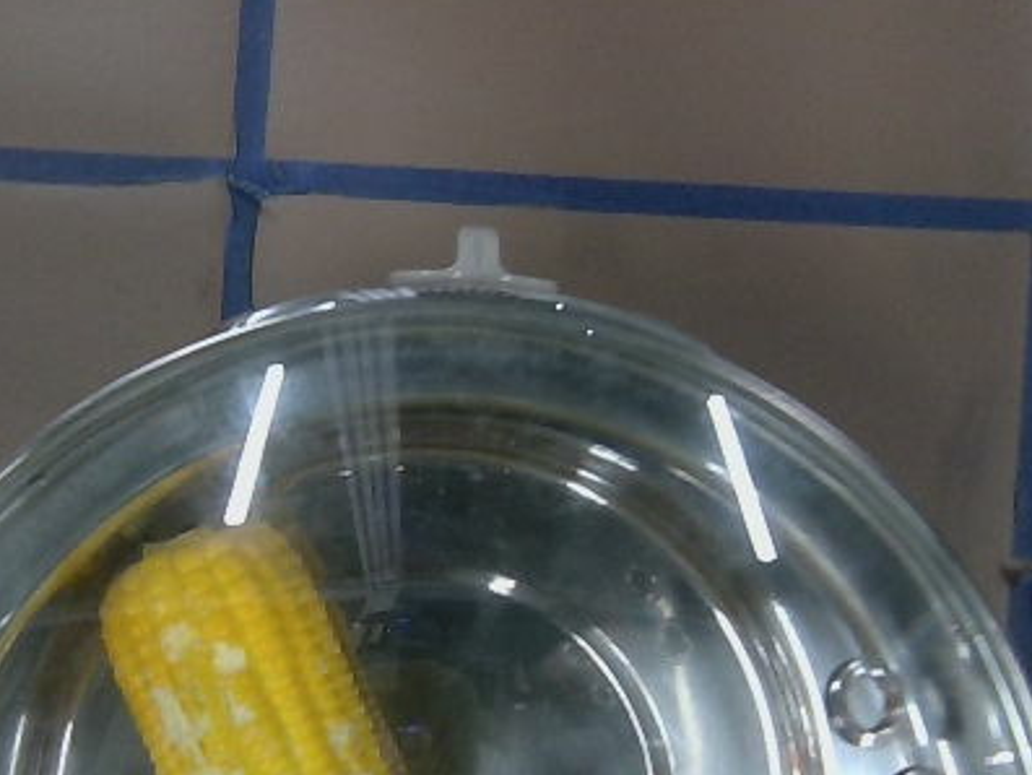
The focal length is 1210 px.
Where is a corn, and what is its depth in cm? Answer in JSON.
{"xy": [269, 747], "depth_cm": 25.9}
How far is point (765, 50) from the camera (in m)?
0.356
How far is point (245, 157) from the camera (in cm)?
35.3
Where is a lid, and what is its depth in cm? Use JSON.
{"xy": [645, 620], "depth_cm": 29.8}
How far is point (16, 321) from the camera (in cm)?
35.2
